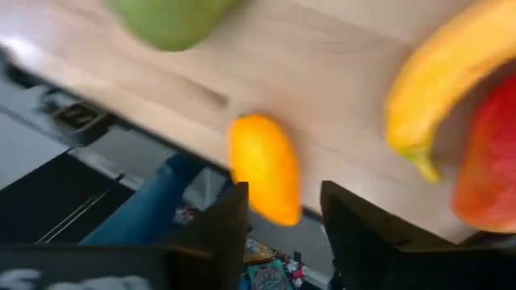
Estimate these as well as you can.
### With the red fruit at pixel (484, 201) as the fixed target, is the orange-red fruit at pixel (262, 155) moved down or up in the image?
Down.

### Say left or right: where is the gripper relative to the red fruit at pixel (484, 201) in the picture?
Left.

### In the photo, is the red fruit at pixel (484, 201) right or left of the orange-red fruit at pixel (262, 155)?
Right.

